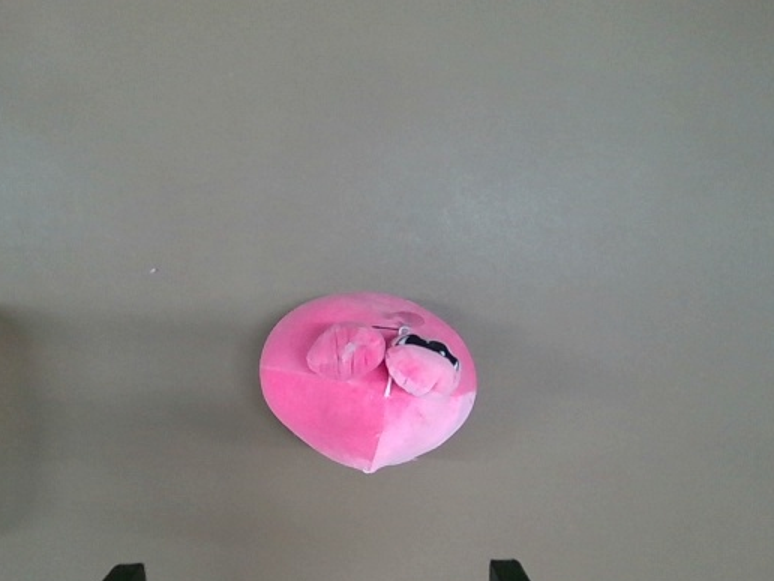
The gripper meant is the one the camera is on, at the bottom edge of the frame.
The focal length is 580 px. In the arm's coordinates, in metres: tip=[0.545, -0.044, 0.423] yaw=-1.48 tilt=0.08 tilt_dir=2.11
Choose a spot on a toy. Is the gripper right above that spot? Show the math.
Toy: pixel (369, 389)
Going straight down, the gripper lands at: (364, 389)
Gap right in the picture ~ 0.004 m
Gap up in the picture ~ 0.000 m
Picture right, in the arm's axes = (cos(yaw), sin(yaw)) = (cos(-1.48), sin(-1.48)) = (0.091, -0.996)
Picture up, in the arm's axes = (-sin(yaw), cos(yaw)) = (0.996, 0.091)
Move = gap right * picture right + gap up * picture up = 0.004 * (0.091, -0.996) + 0.000 * (0.996, 0.091) = (0.000, -0.004) m
Target = tip + move = (0.545, -0.044) + (0.000, -0.004) = (0.545, -0.048) m
Distance to move = sqrt(0.000**2 + (-0.004)**2) = 0.004 m
Lined up (within 0.02 m)? 0.004 < 0.02, so yes
